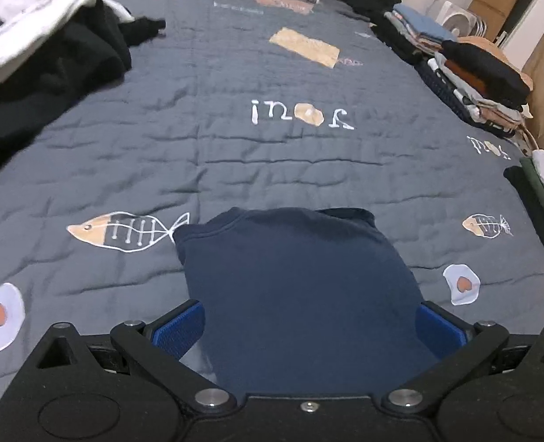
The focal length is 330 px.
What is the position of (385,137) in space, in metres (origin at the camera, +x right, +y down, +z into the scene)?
(0.212, -0.159, 0.585)

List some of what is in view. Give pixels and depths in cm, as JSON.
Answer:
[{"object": "grey quilt", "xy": [256, 161], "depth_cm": 44.8}]

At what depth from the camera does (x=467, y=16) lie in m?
1.37

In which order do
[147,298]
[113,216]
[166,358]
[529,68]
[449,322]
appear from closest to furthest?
[166,358] → [449,322] → [147,298] → [113,216] → [529,68]

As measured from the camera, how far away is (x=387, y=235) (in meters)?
0.42

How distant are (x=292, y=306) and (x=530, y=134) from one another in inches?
67.73

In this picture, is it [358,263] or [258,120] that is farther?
[258,120]

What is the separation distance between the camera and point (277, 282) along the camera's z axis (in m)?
0.30

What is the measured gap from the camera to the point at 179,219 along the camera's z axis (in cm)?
35.1

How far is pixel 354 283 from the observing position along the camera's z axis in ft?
1.05

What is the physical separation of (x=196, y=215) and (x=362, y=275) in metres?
0.19

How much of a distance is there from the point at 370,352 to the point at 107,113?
462 mm

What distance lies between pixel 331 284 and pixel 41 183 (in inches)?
13.90

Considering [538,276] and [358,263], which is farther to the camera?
[538,276]

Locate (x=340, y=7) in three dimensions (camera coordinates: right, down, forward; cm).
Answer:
(30.3, -103.2, 132.6)

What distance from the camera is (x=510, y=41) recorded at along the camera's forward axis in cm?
135.1

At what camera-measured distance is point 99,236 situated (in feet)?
1.01

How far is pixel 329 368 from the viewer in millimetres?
260
